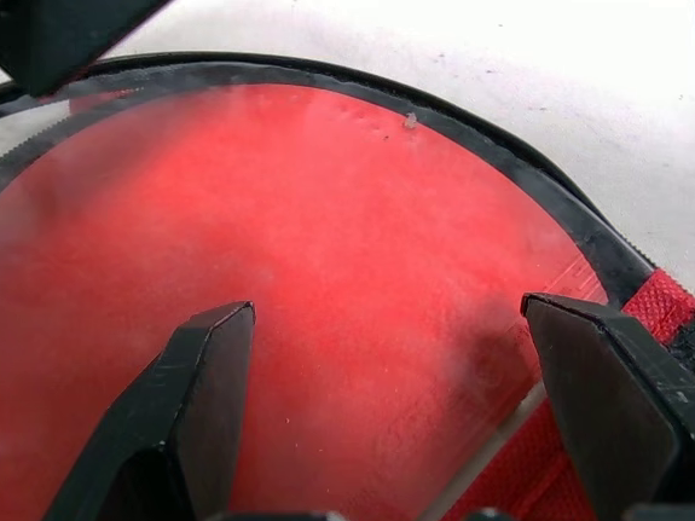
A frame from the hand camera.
In the depth comparison of the spot at <137, 231> and the spot at <17, 63>, the closer one is the spot at <17, 63>.
The spot at <96, 346> lies at roughly 105 mm from the camera.
The front-to-back separation from the spot at <445, 266> back to the spot at <59, 105> is 29 mm.
A string stretched from the spot at <92, 230> to the spot at <260, 19> would measure 143 mm.
